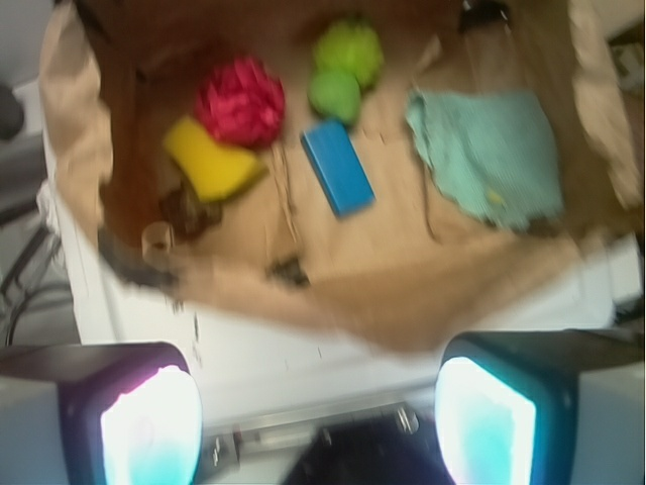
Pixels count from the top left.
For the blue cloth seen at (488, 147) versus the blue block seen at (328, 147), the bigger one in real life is the blue cloth.
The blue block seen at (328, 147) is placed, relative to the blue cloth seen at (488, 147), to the left in this shot.
